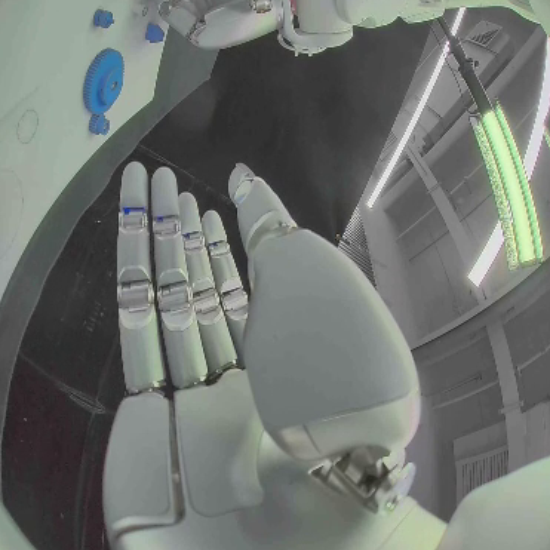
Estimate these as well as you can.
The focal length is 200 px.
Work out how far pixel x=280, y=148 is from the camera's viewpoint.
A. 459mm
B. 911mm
B
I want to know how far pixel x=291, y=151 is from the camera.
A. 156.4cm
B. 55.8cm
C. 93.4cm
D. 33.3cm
C
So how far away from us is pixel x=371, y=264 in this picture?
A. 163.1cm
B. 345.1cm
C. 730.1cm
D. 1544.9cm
A
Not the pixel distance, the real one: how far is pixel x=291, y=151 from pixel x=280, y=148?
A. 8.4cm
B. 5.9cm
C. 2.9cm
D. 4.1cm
B
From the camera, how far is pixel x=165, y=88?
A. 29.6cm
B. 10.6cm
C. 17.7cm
A
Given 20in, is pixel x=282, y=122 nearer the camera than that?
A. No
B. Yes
A
